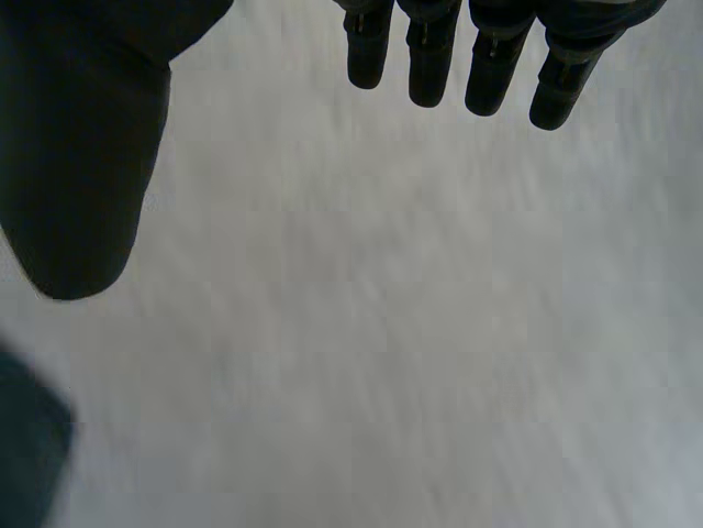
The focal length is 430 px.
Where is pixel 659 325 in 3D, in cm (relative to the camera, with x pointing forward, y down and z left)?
(93.2, 14.0, -67.8)

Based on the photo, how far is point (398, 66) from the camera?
641 millimetres

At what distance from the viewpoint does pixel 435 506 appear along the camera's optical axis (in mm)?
811

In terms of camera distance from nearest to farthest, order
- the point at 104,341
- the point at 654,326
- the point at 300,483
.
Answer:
the point at 104,341 < the point at 300,483 < the point at 654,326

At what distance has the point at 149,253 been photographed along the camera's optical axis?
0.575 metres

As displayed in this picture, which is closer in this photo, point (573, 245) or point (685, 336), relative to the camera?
point (573, 245)

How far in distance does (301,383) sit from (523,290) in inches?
16.99

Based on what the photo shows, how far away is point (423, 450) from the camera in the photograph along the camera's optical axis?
2.553 ft

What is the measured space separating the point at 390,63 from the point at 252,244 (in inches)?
13.13

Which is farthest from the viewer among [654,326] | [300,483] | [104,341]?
[654,326]

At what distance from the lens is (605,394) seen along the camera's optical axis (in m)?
0.909

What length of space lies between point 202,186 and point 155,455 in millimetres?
395

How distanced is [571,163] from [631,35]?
250 millimetres

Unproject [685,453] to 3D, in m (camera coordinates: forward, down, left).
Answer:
(1.043, 0.469, -0.822)

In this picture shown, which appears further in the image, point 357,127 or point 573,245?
point 573,245

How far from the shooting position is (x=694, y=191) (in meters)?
0.897

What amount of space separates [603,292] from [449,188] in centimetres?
41.9

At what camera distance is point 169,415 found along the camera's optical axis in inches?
24.46

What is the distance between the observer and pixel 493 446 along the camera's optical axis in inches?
32.70

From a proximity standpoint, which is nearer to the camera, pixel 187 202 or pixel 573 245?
pixel 187 202

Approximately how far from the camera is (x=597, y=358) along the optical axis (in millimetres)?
883

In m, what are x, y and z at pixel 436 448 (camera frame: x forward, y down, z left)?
(0.787, 0.342, -0.162)

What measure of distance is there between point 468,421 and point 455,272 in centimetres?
29.0
